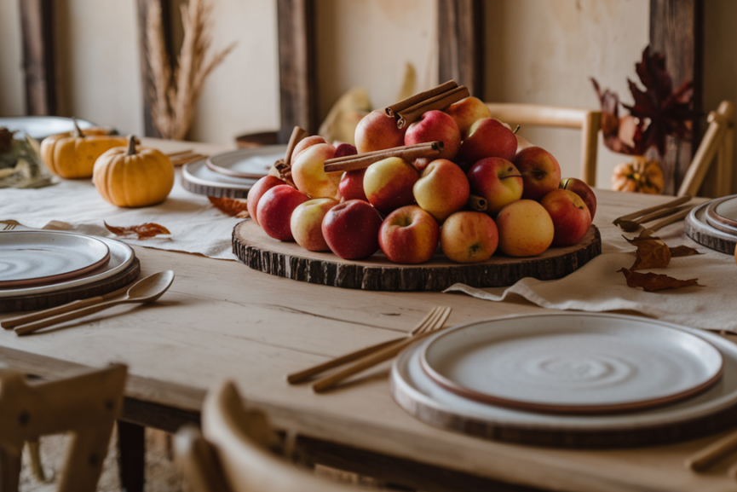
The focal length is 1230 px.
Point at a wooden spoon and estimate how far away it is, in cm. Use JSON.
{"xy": [130, 297], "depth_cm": 118.1}
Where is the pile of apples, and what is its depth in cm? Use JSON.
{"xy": [426, 193], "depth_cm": 122.6}
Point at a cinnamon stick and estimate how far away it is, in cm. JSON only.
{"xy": [384, 154], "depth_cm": 125.8}
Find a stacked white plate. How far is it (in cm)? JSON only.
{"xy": [574, 378], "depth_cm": 96.1}
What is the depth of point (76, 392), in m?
0.91
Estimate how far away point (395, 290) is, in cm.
122.5
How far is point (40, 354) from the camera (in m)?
1.05
